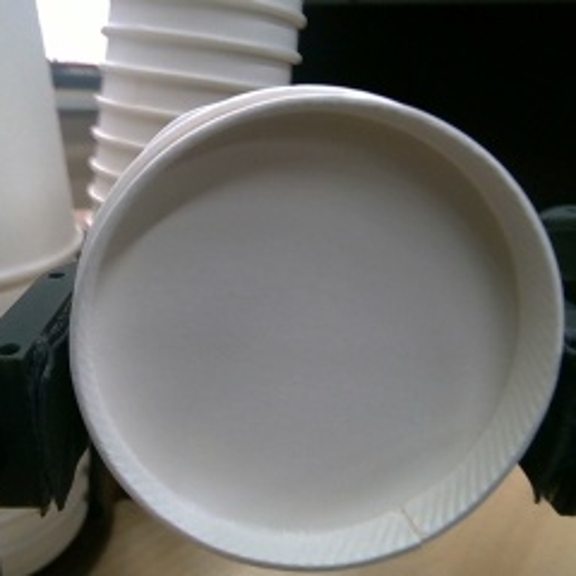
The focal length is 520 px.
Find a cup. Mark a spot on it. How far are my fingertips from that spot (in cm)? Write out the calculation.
Where the fingertips would meet: pixel (269, 322), depth: about 11.4 cm
Cup: pixel (318, 325), depth: about 7.8 cm
Forward = object depth - fingertip depth = 7.8 - 11.4 = -3.6 cm
Right of the fingertips: about 0.4 cm
Down from the fingertips: about -0.2 cm
Distance = sqrt(forward^2 + right^2 + down^2) = sqrt((-3.6)^2 + 0.4^2 + (-0.2)^2) = 3.6 cm
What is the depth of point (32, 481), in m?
0.075
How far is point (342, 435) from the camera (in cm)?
8.0
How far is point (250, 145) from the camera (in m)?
0.072
